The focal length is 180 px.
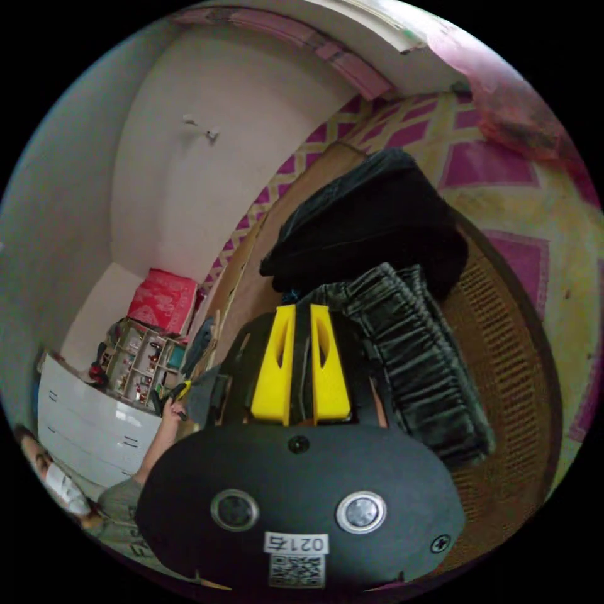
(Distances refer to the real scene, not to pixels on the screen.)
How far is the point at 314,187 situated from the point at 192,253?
2.811 metres

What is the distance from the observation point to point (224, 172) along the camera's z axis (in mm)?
1836

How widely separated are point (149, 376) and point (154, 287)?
191.8 centimetres

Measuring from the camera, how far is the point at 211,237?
105.87 inches

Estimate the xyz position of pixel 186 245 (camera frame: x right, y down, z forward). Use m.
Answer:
(-2.180, -1.160, 2.791)

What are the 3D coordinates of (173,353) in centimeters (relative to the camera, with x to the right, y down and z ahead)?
(-295.2, 102.6, 334.4)

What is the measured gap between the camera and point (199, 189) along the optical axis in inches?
77.76

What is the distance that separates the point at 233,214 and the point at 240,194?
1.178 ft

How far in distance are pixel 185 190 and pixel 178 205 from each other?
318mm

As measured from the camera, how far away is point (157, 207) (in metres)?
2.089

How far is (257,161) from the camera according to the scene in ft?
5.731

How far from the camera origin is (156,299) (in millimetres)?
3071

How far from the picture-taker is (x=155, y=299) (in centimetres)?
305.8

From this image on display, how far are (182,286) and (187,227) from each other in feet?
4.864

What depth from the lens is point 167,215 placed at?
2.239 metres

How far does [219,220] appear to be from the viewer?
2436mm

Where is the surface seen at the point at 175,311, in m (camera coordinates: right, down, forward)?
(-2.740, 0.059, 3.241)
